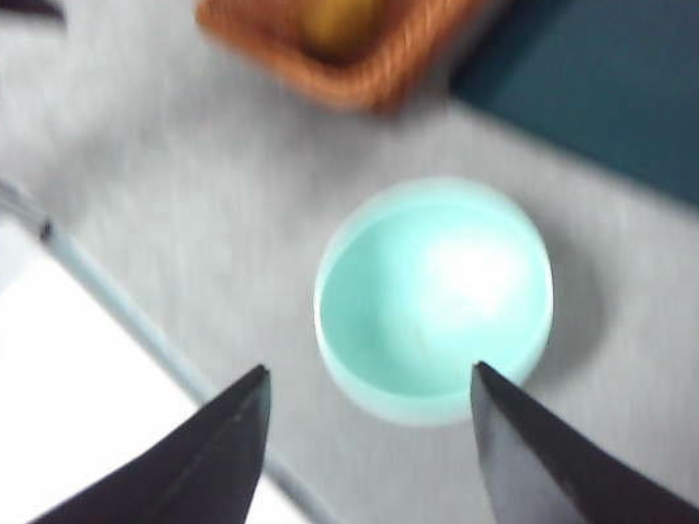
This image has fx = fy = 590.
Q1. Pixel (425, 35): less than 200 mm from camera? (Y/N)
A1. N.

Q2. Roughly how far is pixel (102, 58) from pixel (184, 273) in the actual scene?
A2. About 266 mm.

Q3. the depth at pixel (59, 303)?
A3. About 455 mm.

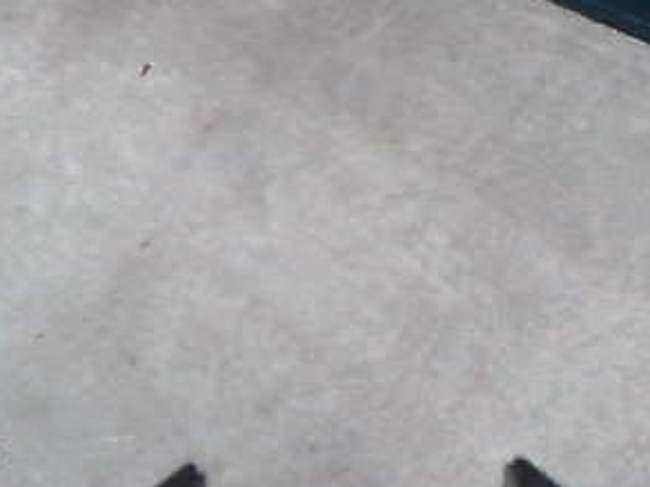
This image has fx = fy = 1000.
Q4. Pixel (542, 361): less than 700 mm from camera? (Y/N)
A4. Y.

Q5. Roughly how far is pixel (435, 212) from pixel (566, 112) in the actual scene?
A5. About 54 mm.

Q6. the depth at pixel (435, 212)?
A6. About 328 mm.

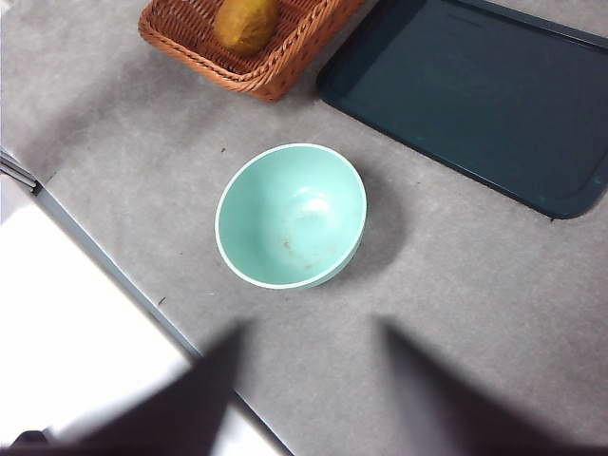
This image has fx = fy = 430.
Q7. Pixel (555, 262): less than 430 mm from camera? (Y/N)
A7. Y.

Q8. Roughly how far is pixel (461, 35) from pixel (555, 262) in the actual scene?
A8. About 229 mm.

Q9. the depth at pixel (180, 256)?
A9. About 402 mm.

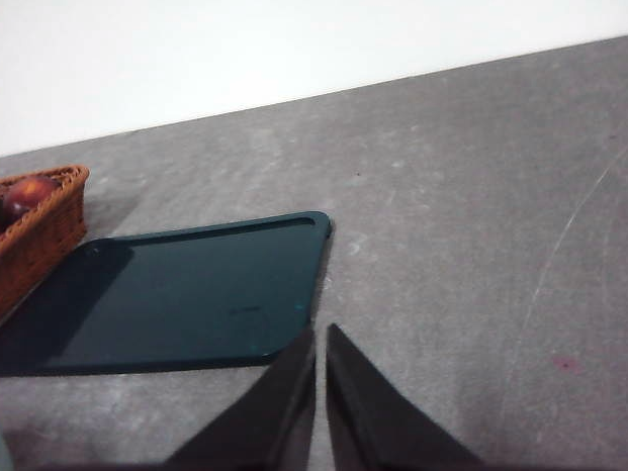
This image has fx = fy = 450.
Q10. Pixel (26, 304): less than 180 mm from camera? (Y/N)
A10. N.

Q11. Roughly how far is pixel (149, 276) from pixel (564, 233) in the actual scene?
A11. About 326 mm.

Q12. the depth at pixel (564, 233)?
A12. About 310 mm.

